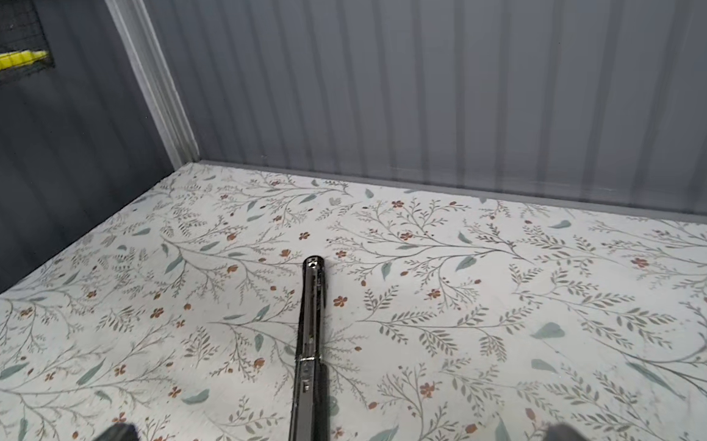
From the viewpoint of this photo, the stapler at (308,395) is 36.2 cm away.
Straight-line distance, pixel (115,181) to the stapler at (308,395): 64.2 cm.
Looking at pixel (634,63) and pixel (136,41), the one further back is pixel (136,41).
Pixel (315,98) lies at roughly 69.3 cm from the camera.
In this image, the depth of pixel (115,181) is roughly 79.0 cm.
The camera sees pixel (65,126) at a depth of 69.5 cm.
Between pixel (56,194) and pixel (608,176), the one that comes first in depth is pixel (608,176).
